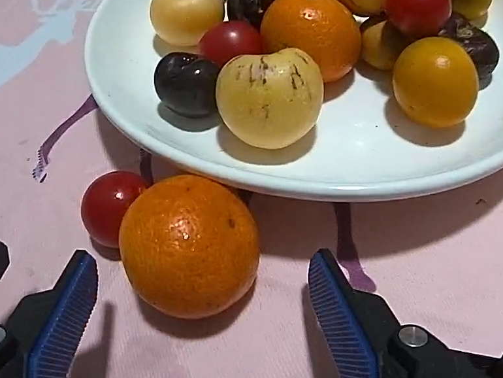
Q: A point further along the ray from the orange @ 189,238 past the red tomato @ 109,197 lies on which side of the red tomato @ 109,197, right or left?
1: right
2: left
A: 2: left
Q: If your gaze crosses the photo side to side and lands on the orange @ 189,238 later than the red tomato @ 109,197, which edge is it heading toward, left or right?
1: right
2: left
A: 1: right
